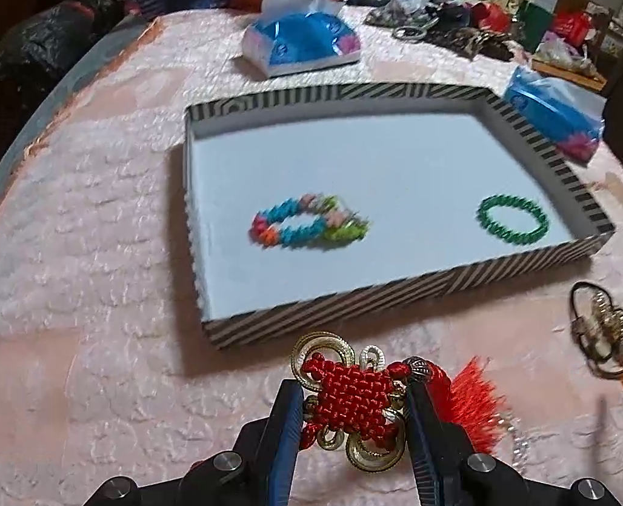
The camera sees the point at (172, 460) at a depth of 171 mm.
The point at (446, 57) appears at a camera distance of 519 mm.
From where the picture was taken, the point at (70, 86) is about 459 mm away.
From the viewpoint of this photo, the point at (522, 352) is 213 mm away.
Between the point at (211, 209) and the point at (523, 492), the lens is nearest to the point at (523, 492).
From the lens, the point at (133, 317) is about 225 mm away.
